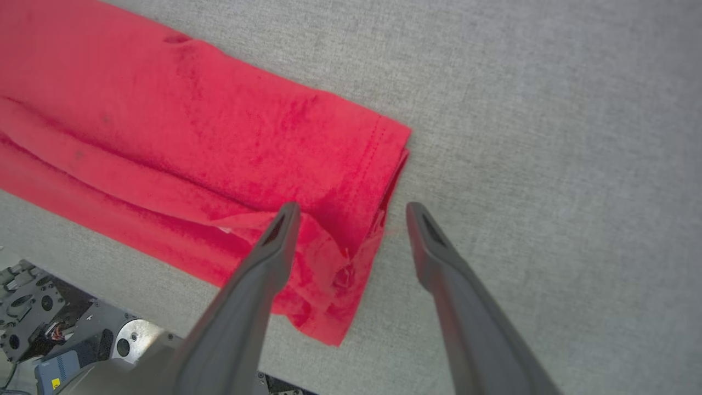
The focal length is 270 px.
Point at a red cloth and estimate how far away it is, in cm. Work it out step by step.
Location: (219, 127)
Edge pixels: (138, 249), (222, 52)
Apparent size = √((222 - 138)² + (249 - 52)²) = 214 px
True size ≈ 12.5 cm
Distance = focal length · true size / apparent size = 270 · 12.5 / 214 = 15.8 cm
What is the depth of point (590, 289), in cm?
13.6
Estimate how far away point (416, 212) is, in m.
0.10
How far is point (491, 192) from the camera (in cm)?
13.9
